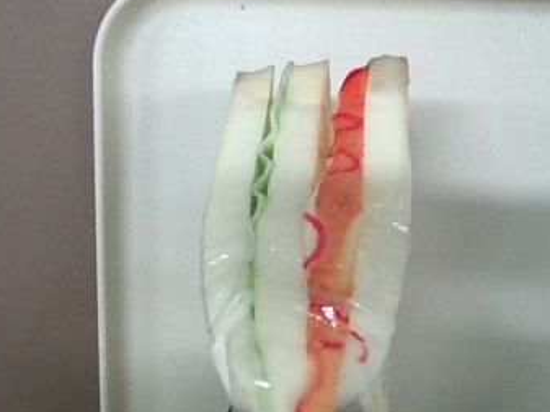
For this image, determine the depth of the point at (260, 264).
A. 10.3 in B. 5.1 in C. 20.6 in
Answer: B
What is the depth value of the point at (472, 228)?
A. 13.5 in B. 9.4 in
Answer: B
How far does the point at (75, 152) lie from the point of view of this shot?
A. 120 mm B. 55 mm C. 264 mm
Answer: C
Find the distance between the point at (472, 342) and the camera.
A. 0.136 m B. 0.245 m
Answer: B
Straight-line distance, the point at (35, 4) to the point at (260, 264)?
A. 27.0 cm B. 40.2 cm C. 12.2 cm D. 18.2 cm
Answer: D
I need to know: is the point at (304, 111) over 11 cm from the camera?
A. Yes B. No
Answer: A
